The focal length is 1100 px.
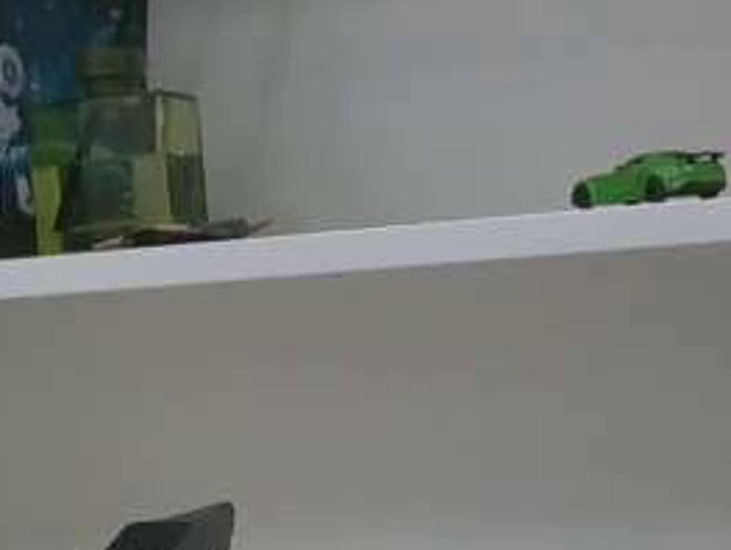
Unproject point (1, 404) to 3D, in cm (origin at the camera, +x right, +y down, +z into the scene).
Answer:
(-26.0, 9.2, 79.9)

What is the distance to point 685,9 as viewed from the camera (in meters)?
0.665

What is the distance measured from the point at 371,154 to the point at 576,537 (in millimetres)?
284

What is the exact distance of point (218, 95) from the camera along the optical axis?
29.40 inches

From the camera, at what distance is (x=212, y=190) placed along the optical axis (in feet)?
2.466

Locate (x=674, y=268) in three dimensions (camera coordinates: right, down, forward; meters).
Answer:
(0.194, -0.005, 0.676)

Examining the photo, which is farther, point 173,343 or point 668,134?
point 173,343

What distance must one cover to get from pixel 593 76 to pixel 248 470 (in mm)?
351

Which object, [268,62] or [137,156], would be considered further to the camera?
[268,62]

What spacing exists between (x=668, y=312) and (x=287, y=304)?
0.251 m

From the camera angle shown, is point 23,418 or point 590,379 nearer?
point 590,379

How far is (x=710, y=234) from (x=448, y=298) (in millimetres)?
286

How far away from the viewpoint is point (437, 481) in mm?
723

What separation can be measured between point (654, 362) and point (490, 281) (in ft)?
0.381

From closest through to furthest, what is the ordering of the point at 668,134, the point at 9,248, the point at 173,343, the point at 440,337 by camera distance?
1. the point at 9,248
2. the point at 668,134
3. the point at 440,337
4. the point at 173,343

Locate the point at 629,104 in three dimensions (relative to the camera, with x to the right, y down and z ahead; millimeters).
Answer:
(166, -108, 677)

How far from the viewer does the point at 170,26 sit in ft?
2.468

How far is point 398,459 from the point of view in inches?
28.67

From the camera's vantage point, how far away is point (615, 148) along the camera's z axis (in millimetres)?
681

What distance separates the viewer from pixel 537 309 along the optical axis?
27.50 inches

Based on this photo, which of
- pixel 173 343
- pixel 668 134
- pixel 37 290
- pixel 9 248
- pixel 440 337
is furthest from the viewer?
pixel 173 343

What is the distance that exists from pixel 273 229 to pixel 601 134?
226mm

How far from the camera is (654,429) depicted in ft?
2.247
